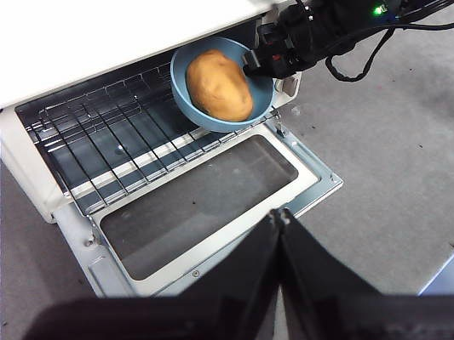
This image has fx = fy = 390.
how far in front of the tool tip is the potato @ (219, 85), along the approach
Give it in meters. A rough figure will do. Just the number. 0.32
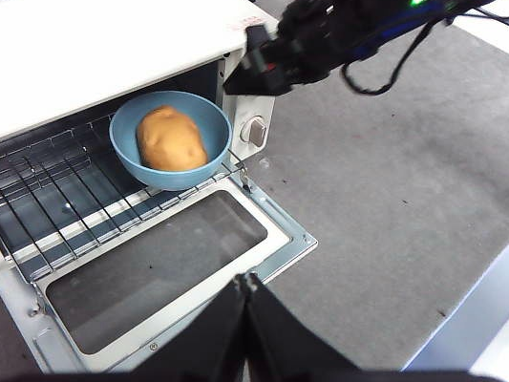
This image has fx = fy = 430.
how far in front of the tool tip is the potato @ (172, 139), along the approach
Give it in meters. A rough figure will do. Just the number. 0.33
